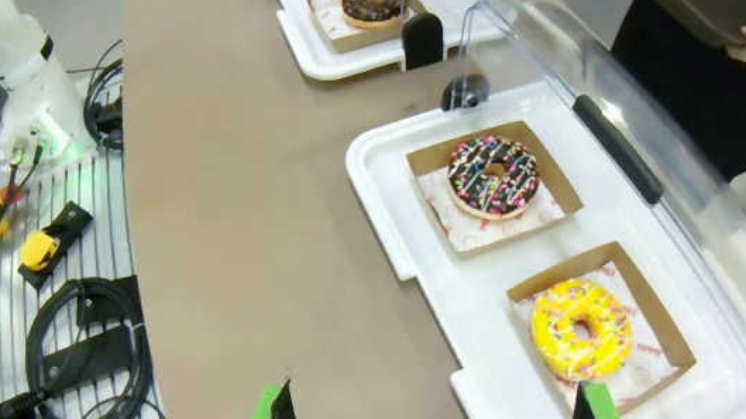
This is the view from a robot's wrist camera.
Operator: How wide is the chocolate donut near (494, 172) from the gripper's point of view?
A. 13.9 cm
B. 6.0 cm
C. 9.1 cm
Robot: C
